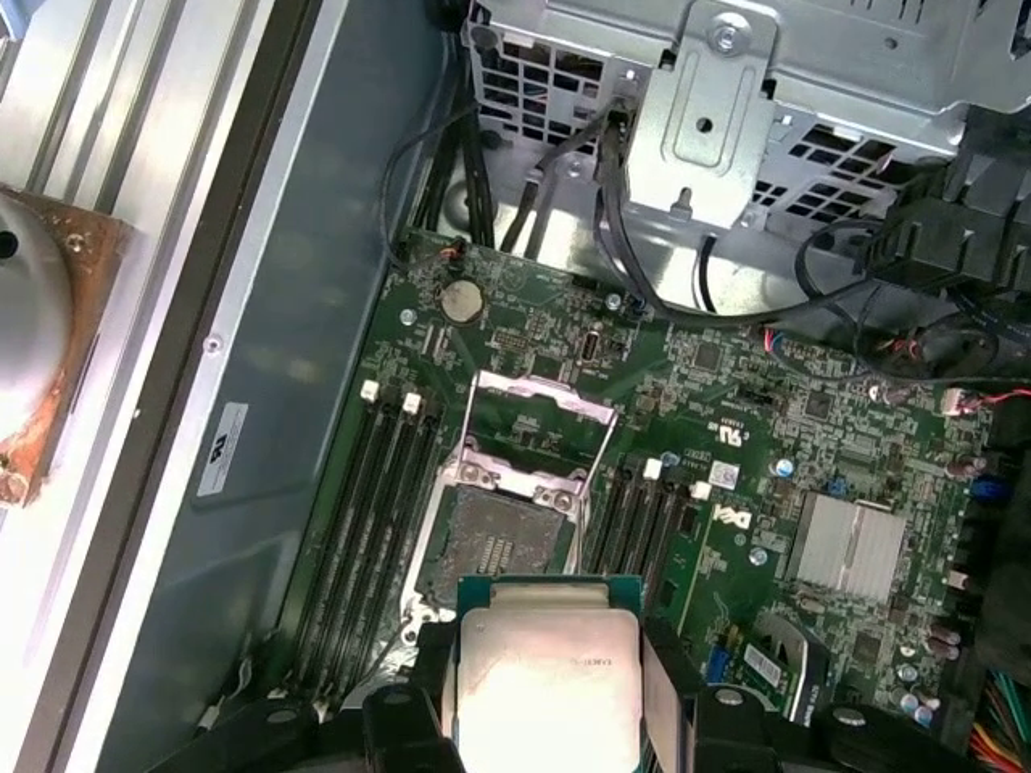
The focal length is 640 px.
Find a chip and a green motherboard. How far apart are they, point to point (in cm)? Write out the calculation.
Chip: pixel (706, 355), depth ~ 31.2 cm
Green motherboard: pixel (735, 471), depth ~ 30.7 cm
Gap across the image ~ 5.7 cm
Depth gap = 31.2 - 30.7 = 0.5 cm
Straight-line distance = sqrt(gap across the image**2 + depth gap**2) = sqrt(5.7**2 + 0.5**2) = 5.7 cm
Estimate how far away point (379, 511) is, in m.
0.303
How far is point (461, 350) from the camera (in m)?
0.312
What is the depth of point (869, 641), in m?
0.300
